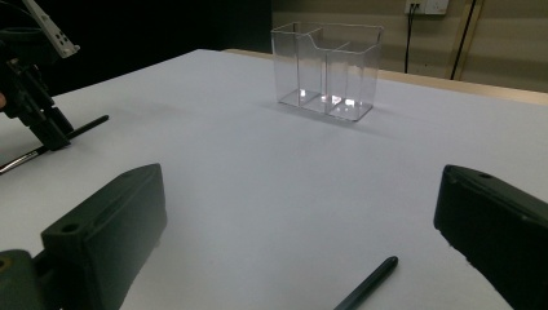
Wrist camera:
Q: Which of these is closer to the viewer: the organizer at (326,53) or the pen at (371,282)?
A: The pen
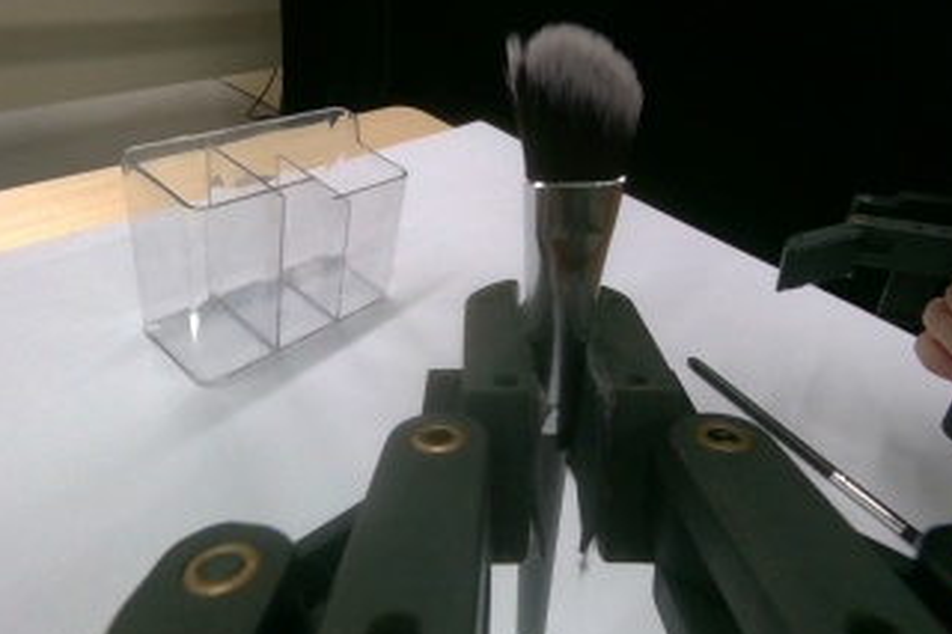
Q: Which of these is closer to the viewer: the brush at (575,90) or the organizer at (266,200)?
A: The brush
